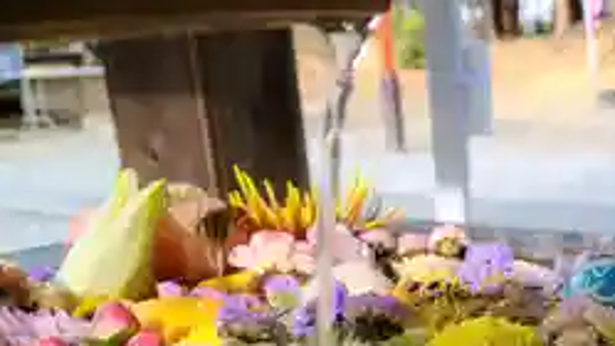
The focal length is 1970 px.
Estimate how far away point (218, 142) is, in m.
1.285
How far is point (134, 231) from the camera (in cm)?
101.0
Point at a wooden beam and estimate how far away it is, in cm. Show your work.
Pixel: (208, 107)
Endpoints: (107, 87), (302, 124)
Size in pixels = √((302 - 107)² + (124 - 87)²) = 198 px
Actual size ≈ 13.0 cm
Depth = focal length × actual size / size in pixels = 1970 × 13.0 / 198 = 129.3 cm
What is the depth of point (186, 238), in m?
1.052
